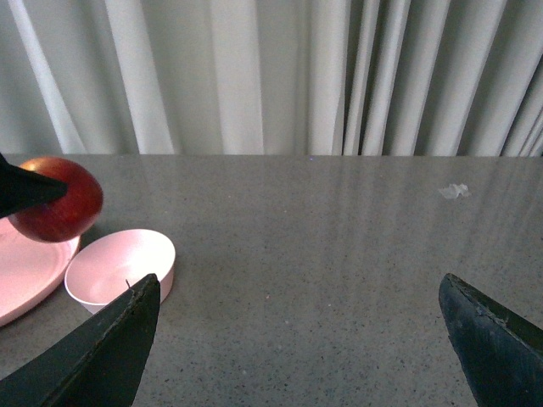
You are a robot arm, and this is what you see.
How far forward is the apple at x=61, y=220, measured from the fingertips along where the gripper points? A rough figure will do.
Approx. 13 centimeters.
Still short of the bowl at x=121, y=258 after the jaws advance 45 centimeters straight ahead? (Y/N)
N.
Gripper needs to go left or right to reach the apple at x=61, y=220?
Left.
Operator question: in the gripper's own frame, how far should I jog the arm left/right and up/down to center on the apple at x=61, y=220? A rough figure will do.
Left by 16 centimeters; down by 6 centimeters.
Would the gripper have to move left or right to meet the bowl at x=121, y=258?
Left.
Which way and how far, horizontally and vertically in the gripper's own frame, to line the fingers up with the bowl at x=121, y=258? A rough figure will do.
Left by 20 centimeters; down by 20 centimeters.
